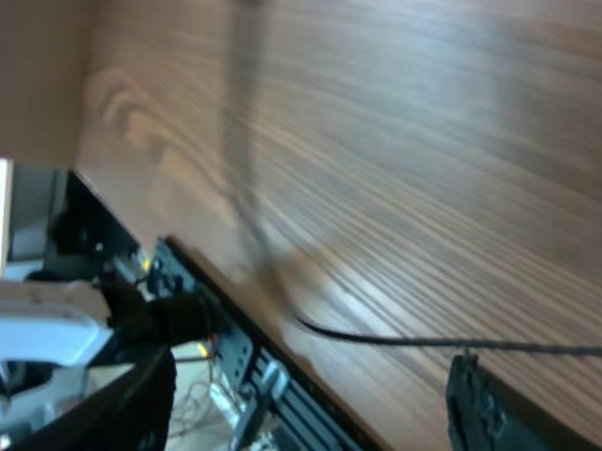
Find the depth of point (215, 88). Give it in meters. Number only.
0.506
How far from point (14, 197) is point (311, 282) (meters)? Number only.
1.986
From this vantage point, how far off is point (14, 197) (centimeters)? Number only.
188.3
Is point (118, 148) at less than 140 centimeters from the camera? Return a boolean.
True
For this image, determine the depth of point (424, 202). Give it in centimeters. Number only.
32.4
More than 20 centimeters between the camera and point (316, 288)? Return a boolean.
True
